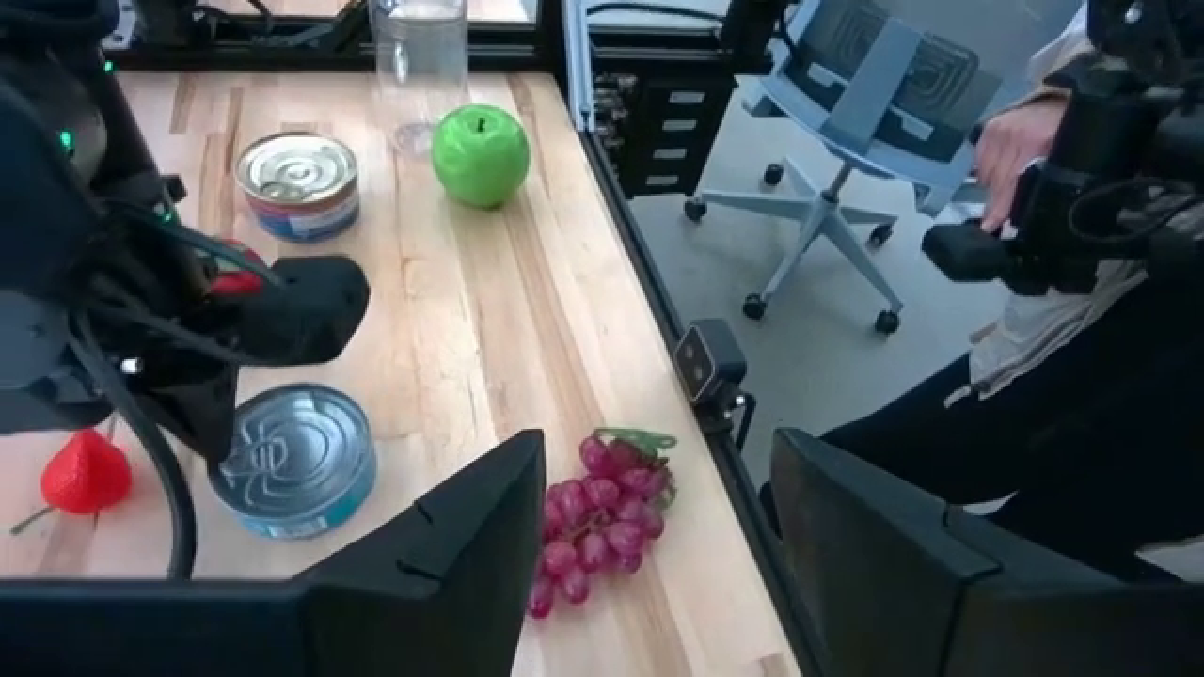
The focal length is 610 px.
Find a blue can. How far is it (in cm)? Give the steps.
Pixel: (294, 478)
Edges: (268, 536), (329, 388)
Size in pixels = sqrt((329 - 268)^2 + (536 - 388)^2) = 160 px
Real size ≈ 8.7 cm
Distance = focal length * real size / size in pixels = 610 * 8.7 / 160 = 33.2 cm
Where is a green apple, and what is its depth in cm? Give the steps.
Pixel: (478, 149)
Edges: (457, 200), (503, 109)
Size in pixels = sqrt((503 - 457)^2 + (200 - 109)^2) = 102 px
Real size ≈ 8.2 cm
Distance = focal length * real size / size in pixels = 610 * 8.2 / 102 = 49.0 cm
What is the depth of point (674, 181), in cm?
84.8
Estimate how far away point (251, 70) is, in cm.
58.7
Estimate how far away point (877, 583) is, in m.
0.074
